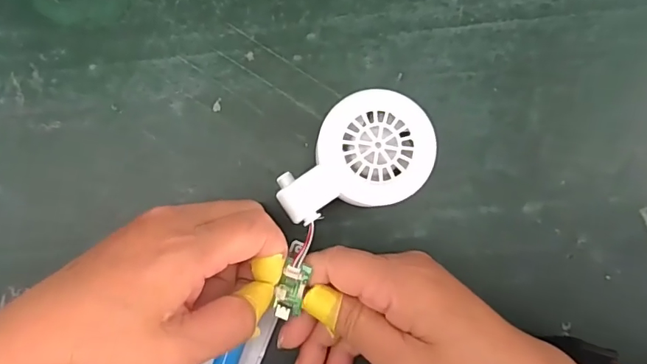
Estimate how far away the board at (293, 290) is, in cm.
24.7
